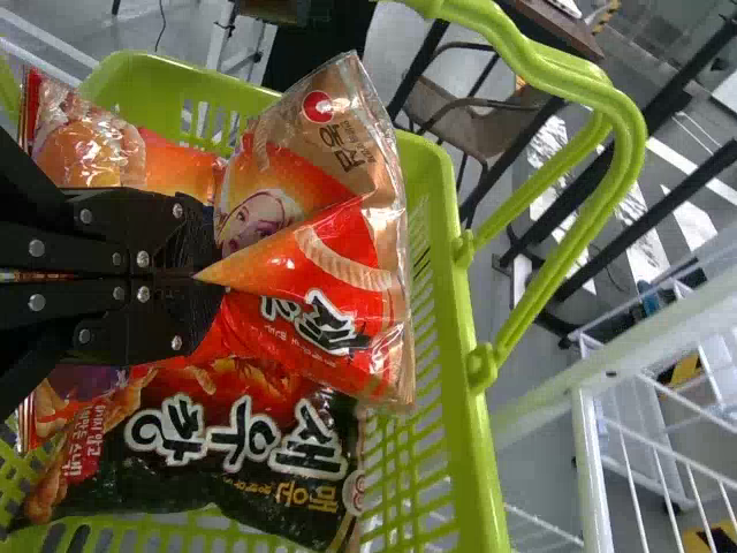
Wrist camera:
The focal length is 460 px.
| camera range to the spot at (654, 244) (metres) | 2.965 |
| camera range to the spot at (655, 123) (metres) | 1.566 |
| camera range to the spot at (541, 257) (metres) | 2.113 |
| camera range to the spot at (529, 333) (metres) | 1.823 |
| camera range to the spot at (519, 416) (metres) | 0.282 |
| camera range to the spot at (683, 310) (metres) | 0.214 |
